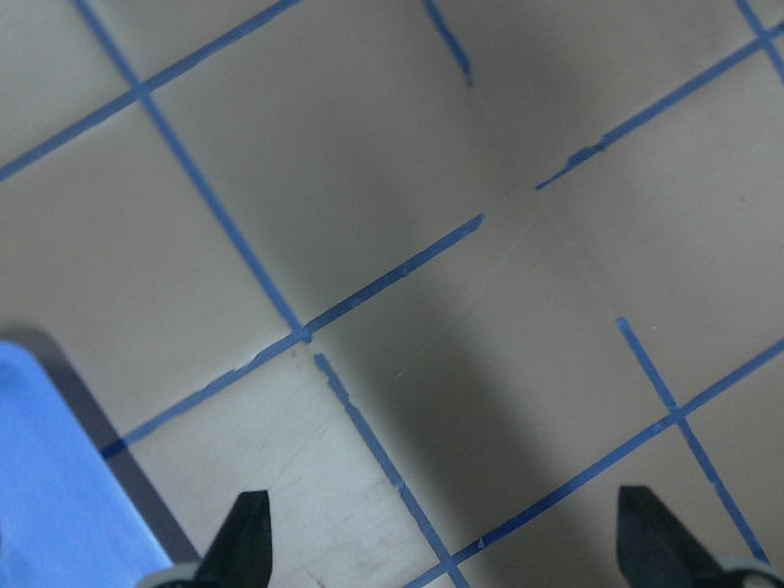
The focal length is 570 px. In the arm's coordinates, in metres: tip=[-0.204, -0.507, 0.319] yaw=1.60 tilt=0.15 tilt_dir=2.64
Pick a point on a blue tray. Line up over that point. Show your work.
Blue tray: pixel (71, 529)
Going straight down, the gripper lands at: (385, 371)
Gap right in the picture ≈ -0.261 m
Gap up in the picture ≈ -0.124 m
Picture right, in the arm's axes = (cos(yaw), sin(yaw)) = (cos(1.60), sin(1.60)) = (-0.029, 1.000)
Picture up, in the arm's axes = (-sin(yaw), cos(yaw)) = (-1.000, -0.029)
Move = gap right × picture right + gap up × picture up = -0.261 × (-0.029, 1.000) + (-0.124) × (-1.000, -0.029) = (0.132, -0.257) m
Target = tip + move = (-0.204, -0.507) + (0.132, -0.257) = (-0.072, -0.764) m
Distance to move = √(0.132² + (-0.257)²) = 0.289 m
Lined up before moving (within 0.02 m)? 0.289 ≥ 0.02, so no
